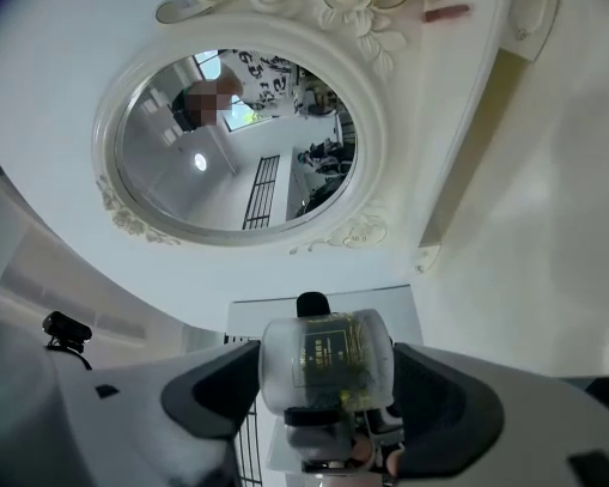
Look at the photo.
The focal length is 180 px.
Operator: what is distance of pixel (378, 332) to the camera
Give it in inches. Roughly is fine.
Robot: Estimated at 4 in.
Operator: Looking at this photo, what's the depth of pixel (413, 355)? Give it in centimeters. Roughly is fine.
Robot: 7 cm, roughly.
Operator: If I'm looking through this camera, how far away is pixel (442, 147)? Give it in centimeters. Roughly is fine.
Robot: About 19 cm.
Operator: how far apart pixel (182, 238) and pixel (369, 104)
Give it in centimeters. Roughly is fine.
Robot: Approximately 60 cm.
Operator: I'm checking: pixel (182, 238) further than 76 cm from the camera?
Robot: No.
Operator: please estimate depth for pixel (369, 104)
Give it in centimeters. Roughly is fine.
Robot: Somewhere near 22 cm.
